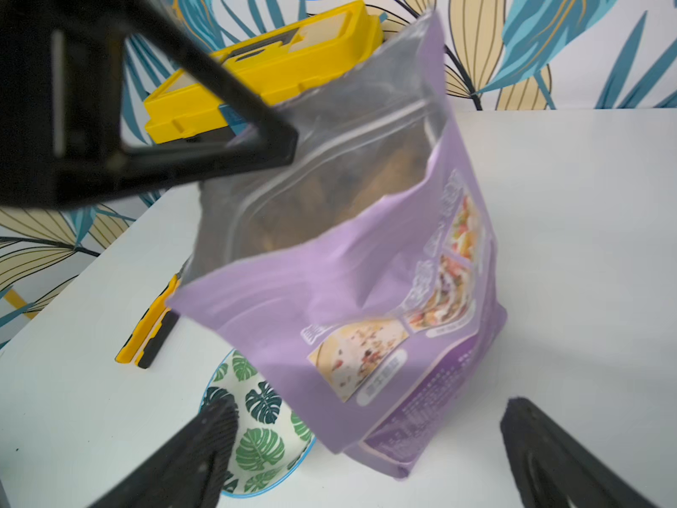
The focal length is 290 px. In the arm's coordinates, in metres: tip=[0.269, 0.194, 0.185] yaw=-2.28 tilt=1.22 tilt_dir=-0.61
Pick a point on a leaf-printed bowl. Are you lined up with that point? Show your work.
Leaf-printed bowl: pixel (255, 422)
Where the gripper would land if it went straight down: (430, 480)
Gap right in the image ≈ -0.156 m
Gap up in the image ≈ 0.043 m
Image right, in the arm's axes = (cos(yaw), sin(yaw)) = (cos(-2.28), sin(-2.28)) = (-0.651, -0.759)
Image up, in the arm's axes = (-sin(yaw), cos(yaw)) = (0.759, -0.651)
Move = gap right * image right + gap up * image up = -0.156 * (-0.651, -0.759) + 0.043 * (0.759, -0.651) = (0.134, 0.090) m
Goal = tip + move = (0.269, 0.194) + (0.134, 0.090) = (0.403, 0.284) m
Length of the move = sqrt(0.134^2 + 0.090^2) = 0.161 m
Lined up (within 0.02 m)? 0.161 >= 0.02, so no
